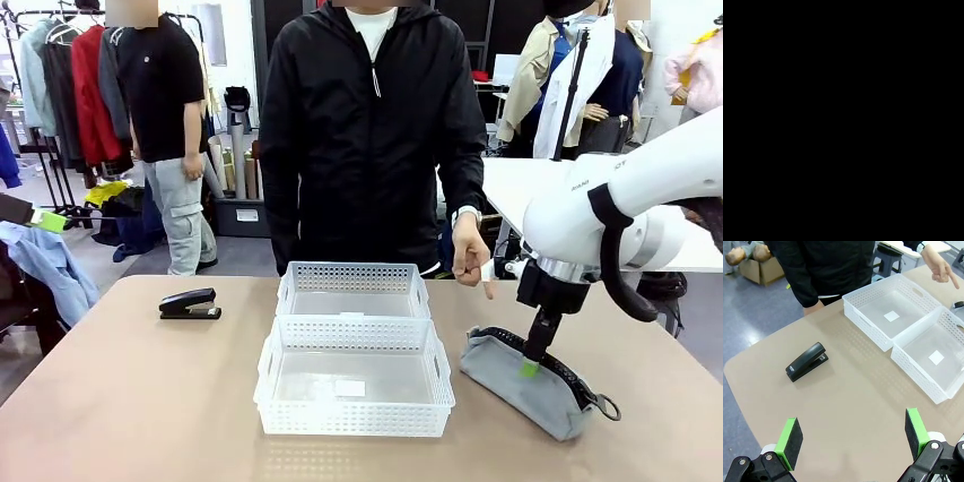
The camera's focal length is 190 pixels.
1. Is the spot at pixel (789,298) more remote from the camera than the black stapler at (806,362)? Answer yes or no.
Yes.
2. What distance separates the spot at pixel (943,380) from the camera (inches)? Just the number.
20.6
3. Is it the spot at pixel (894,366) or the spot at pixel (742,408) that's closer to the camera?
spot at pixel (742,408)
4. Estimate the camera's range to the smaller basket at (869,321). Measure in inches. Just the number.
20.7
